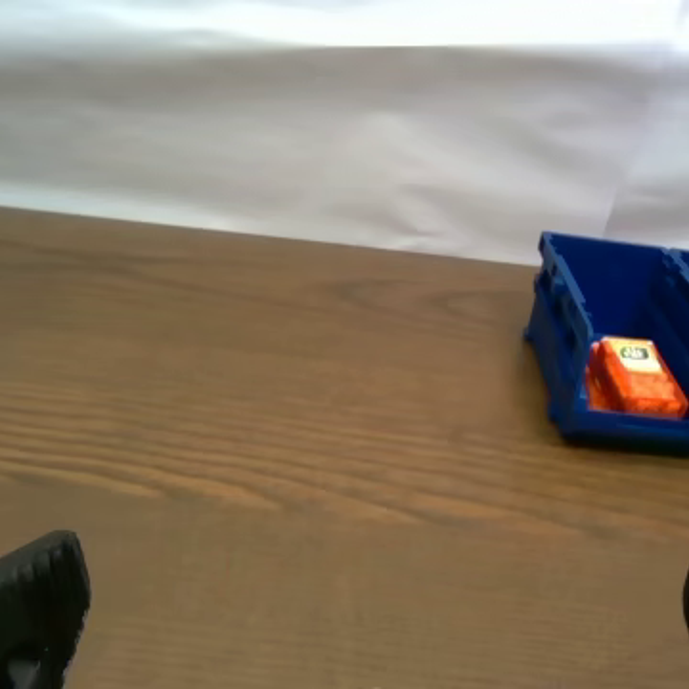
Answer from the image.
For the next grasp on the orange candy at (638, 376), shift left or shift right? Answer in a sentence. The orange candy at (638, 376) is positioned to the gripper's right.
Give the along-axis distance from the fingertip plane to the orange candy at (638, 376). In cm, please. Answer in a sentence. The gripper's remaining advance to be level with the orange candy at (638, 376) is 26.7 cm.
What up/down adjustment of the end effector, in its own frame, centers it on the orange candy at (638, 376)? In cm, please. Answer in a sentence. The up/down offset of the orange candy at (638, 376) from the tool axis, in gripper coordinates, is 11.0 cm down.
